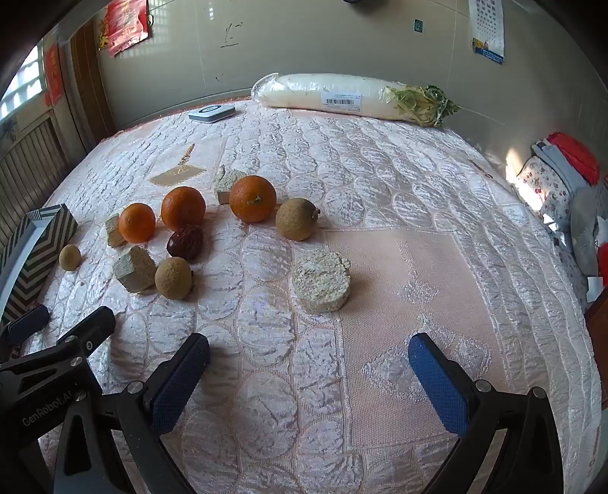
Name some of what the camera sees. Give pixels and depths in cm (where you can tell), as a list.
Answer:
- dark red date (185, 240): 13.4 cm
- wrapped white radish (342, 95): 27.3 cm
- striped box (36, 251)

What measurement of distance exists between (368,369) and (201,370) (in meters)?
0.08

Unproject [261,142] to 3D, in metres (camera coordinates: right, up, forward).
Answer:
(-0.053, 0.153, 0.248)

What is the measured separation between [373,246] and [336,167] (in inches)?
4.06

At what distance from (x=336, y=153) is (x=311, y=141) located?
0.138ft

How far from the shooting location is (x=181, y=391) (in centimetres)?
7.4

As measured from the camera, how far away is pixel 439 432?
0.08 metres

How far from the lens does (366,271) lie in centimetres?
13.6

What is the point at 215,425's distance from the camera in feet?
0.28

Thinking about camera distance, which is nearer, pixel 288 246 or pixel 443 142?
pixel 288 246

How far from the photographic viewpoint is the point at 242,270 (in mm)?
137

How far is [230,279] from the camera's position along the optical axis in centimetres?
13.4

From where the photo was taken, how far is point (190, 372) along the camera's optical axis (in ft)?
0.28

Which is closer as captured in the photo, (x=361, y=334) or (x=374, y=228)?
(x=361, y=334)

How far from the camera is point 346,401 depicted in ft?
0.31

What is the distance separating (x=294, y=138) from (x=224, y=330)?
0.23 meters

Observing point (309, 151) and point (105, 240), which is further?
point (309, 151)

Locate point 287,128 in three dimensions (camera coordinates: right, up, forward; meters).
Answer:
(-0.025, 0.192, 0.274)
